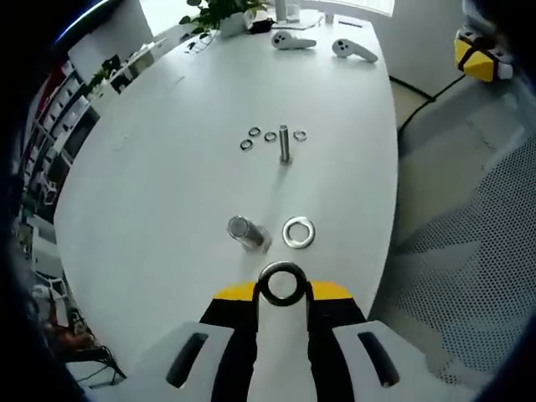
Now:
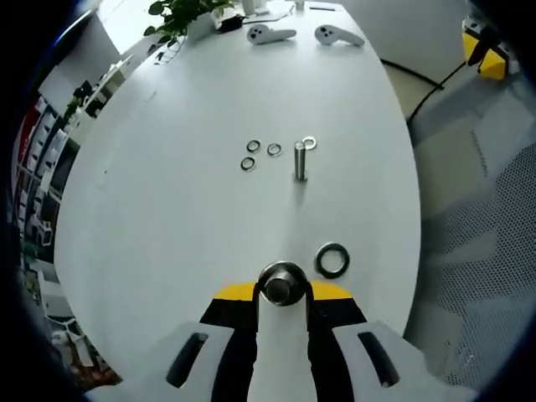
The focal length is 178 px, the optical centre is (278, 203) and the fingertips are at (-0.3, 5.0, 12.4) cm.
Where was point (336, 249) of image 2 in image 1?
[305, 223]
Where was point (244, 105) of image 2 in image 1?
[255, 99]
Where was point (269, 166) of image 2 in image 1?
[263, 149]
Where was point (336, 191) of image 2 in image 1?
[315, 176]
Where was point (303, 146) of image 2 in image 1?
[288, 130]
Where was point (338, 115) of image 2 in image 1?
[334, 116]
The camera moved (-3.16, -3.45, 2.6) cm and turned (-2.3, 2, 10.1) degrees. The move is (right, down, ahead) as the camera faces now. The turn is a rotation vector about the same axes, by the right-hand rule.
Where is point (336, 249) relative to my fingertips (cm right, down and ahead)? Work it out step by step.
Same point in image 1: (305, 223)
Lens distortion: small
Without the rotation = (305, 223) rotated by (2.3, -2, -10.1) degrees = (301, 211)
Parallax in y = 211 - 249 = -38 px
Pixels from centre = 211 - 203 = 8 px
Depth = (focal length × move down - pixels from centre × move ahead) / parallax = (178 × (-3.45) - 8 × 2.6) / (-38) = (-614.1 - 20.8) / (-38) = -634.9 / (-38) = 16.7 cm
Right of the camera ≈ 5.8 cm
Down from the camera ≈ 4.6 cm
Offset = (right, down, depth) - fingertips = (5.8, 4.6, 16.7) - (-0.3, 5.0, 12.4) = (6.1, -0.4, 4.3) cm
Would closing now pinch that exact spot? no
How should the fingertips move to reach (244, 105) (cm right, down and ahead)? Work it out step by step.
Same point in image 1: (255, 99)
Lens distortion: too large to triangulate
Estimated depth ≈ 24.5 cm
Right of the camera ≈ -5.3 cm
Down from the camera ≈ -15.4 cm
Offset = (right, down, depth) - fingertips = (-5.3, -15.4, 24.5) - (-0.3, 5.0, 12.4) = (-5.0, -20.4, 12.1) cm
Would closing now pinch that exact spot? no
